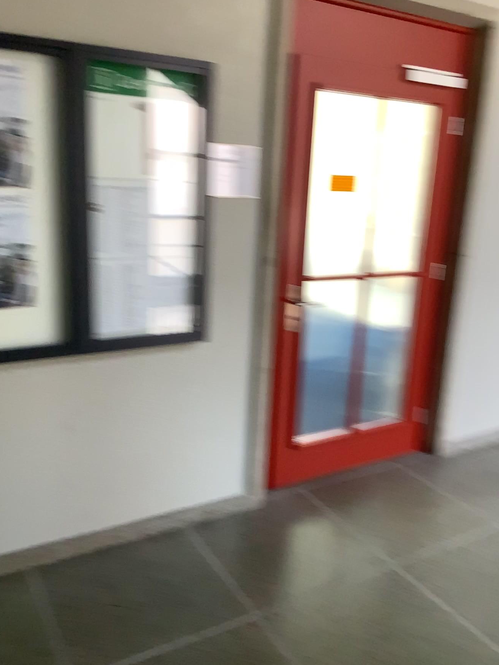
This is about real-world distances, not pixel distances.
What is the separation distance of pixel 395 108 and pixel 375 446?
1848 millimetres

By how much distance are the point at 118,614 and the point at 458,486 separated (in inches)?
76.5

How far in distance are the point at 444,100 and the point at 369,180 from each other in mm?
677

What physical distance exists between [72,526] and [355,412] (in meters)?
1.76

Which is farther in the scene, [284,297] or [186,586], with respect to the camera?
[284,297]

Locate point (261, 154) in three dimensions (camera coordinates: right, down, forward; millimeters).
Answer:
(51, -783, 2649)

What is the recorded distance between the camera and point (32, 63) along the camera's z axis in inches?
79.6

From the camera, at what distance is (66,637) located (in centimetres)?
210

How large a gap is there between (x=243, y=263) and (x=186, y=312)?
0.36 meters

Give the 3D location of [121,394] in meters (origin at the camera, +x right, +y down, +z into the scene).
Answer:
(-0.54, 0.26, 2.56)

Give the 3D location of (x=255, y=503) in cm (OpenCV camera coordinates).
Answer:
(3, 84, 301)

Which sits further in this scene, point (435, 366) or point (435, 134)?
point (435, 366)

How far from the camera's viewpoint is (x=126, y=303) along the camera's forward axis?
96.9 inches

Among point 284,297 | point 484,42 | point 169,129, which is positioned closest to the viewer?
point 169,129

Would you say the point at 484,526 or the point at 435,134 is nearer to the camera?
the point at 484,526

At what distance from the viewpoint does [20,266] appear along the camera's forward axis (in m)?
2.22

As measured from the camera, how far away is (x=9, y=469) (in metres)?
2.40

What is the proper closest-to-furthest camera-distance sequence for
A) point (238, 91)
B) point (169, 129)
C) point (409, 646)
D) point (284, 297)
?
point (409, 646) → point (169, 129) → point (238, 91) → point (284, 297)

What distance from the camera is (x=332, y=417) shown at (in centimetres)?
344

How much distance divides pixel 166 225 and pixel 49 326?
0.62 m

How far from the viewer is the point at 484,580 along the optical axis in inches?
100

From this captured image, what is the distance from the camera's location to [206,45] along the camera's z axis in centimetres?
240

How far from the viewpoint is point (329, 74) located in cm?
269
